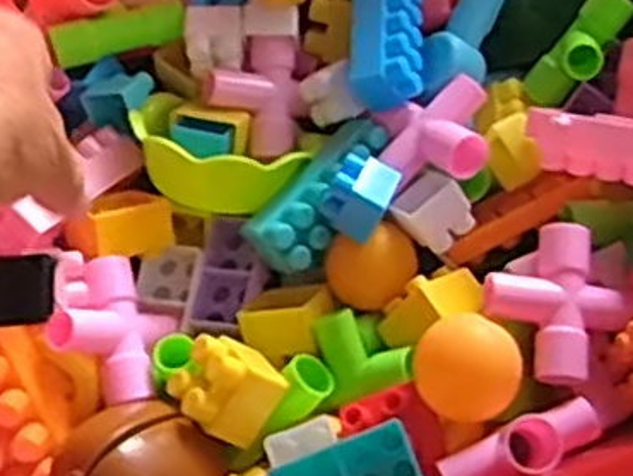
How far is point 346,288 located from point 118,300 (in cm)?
8.7

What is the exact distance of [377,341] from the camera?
15.88 inches

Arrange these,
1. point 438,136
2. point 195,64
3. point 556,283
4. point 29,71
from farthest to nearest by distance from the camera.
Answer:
point 195,64 > point 438,136 > point 556,283 > point 29,71

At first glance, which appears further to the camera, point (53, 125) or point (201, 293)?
point (201, 293)

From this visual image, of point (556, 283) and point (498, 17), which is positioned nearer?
point (556, 283)

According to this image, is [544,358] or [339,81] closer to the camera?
[544,358]

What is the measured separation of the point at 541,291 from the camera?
1.187 ft

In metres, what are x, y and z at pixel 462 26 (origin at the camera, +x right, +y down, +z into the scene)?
(0.062, -0.090, 0.429)

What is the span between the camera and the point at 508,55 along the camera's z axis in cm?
45.0

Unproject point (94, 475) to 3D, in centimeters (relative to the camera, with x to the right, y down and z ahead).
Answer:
(-7.3, 7.9, 35.5)

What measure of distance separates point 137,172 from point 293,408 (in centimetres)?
12.2

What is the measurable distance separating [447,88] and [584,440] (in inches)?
6.11

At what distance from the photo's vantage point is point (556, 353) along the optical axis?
14.20 inches

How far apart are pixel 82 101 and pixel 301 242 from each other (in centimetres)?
11.6

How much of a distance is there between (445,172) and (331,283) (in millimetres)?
64

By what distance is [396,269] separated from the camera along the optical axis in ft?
1.328

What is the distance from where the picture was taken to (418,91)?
41.9cm

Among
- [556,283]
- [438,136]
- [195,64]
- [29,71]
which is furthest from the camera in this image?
[195,64]

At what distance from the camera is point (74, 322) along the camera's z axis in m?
0.383

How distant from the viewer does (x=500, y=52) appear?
1.478 feet

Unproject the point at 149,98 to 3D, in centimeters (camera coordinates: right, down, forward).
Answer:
(-7.0, -5.9, 44.4)

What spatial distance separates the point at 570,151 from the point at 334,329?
0.113 m

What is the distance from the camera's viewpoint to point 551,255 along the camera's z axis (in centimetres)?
37.3
